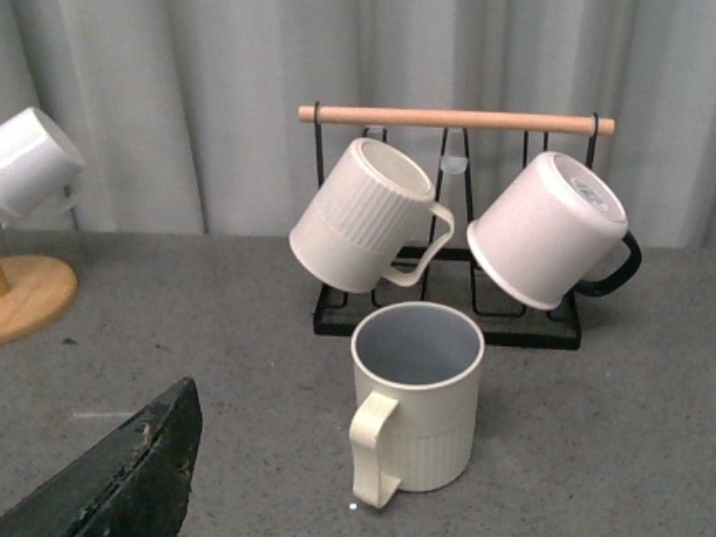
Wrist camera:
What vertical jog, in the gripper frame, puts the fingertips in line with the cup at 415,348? down 8.7 inches
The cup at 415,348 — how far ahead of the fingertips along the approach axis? approximately 11.3 inches
